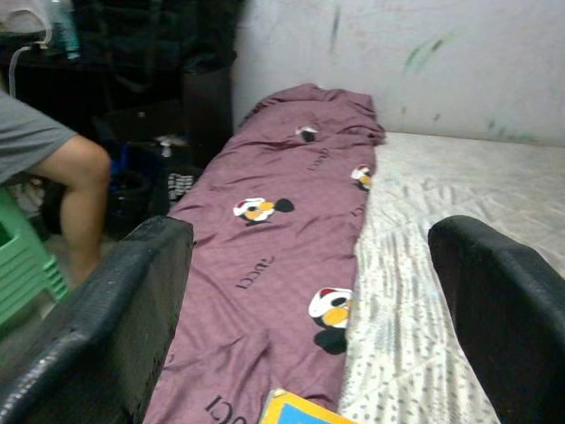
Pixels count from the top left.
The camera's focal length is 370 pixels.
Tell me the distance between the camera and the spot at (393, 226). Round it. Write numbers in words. eighty-one centimetres
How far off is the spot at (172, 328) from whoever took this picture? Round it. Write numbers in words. nine centimetres
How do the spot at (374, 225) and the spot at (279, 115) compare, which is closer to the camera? the spot at (374, 225)
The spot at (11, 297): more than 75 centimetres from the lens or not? yes
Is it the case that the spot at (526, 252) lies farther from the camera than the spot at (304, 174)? no
